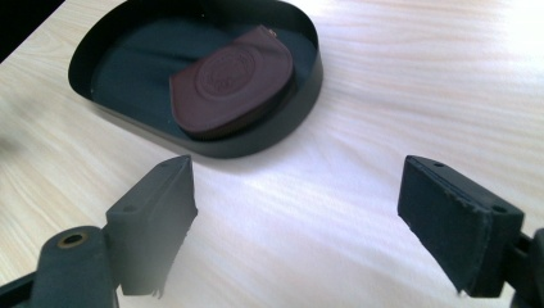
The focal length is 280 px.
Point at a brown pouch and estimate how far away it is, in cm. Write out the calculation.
Pixel: (235, 85)
Endpoints: (175, 121), (290, 55)
Apparent size = sqrt((290 - 175)^2 + (121 - 55)^2) = 133 px
True size: about 10.5 cm
Distance = focal length * true size / apparent size = 280 * 10.5 / 133 = 22.1 cm
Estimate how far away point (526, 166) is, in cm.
16.3
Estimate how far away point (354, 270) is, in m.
0.166
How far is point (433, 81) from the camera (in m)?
0.204
